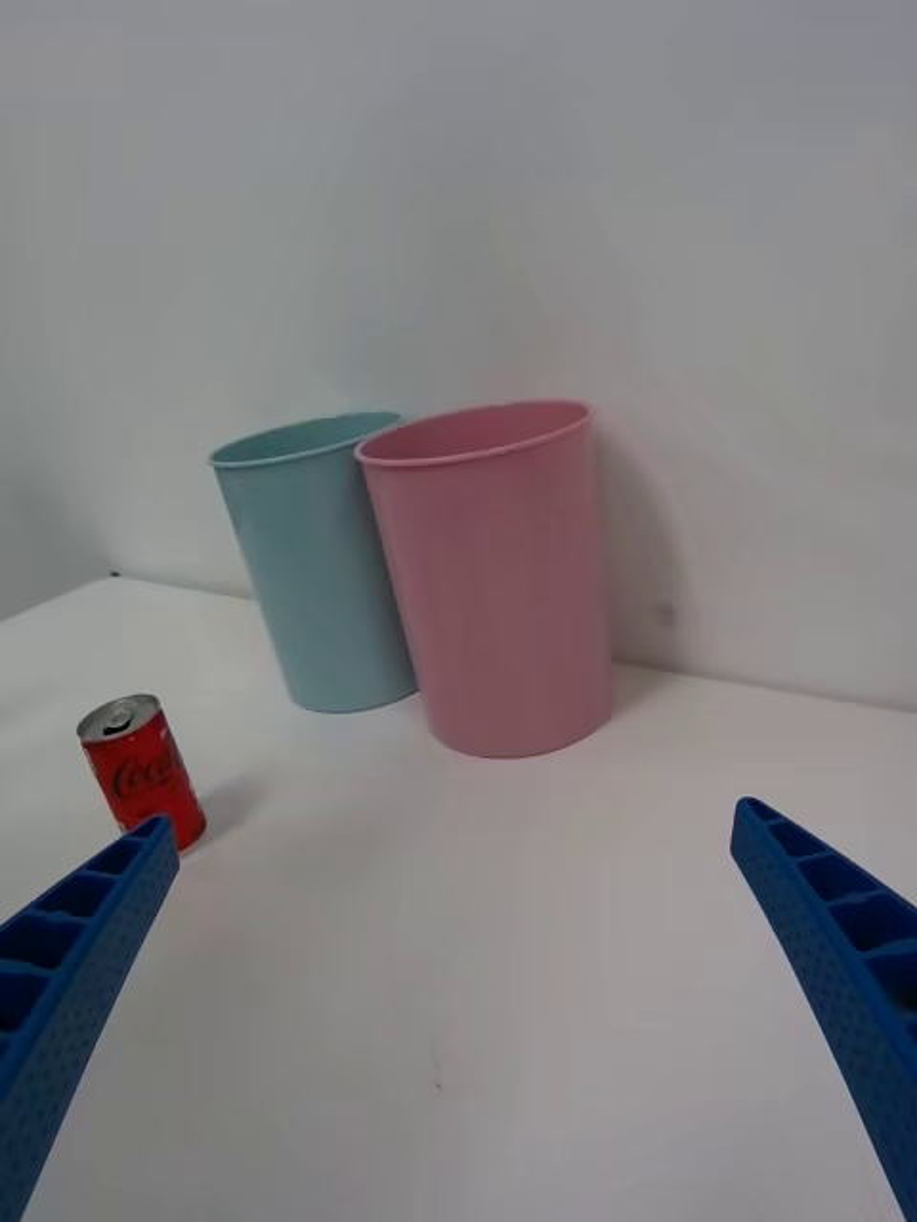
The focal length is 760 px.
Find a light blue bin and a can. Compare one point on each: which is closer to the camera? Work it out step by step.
Light blue bin: at (318, 562), depth ≈ 57.7 cm
Can: at (140, 772), depth ≈ 47.0 cm
Depths: 47.0 < 57.7
Closer to the camera: can
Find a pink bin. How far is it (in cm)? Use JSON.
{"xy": [497, 573], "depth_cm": 47.8}
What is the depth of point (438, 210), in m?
0.56
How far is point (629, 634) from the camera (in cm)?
62.3
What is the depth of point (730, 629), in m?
0.57
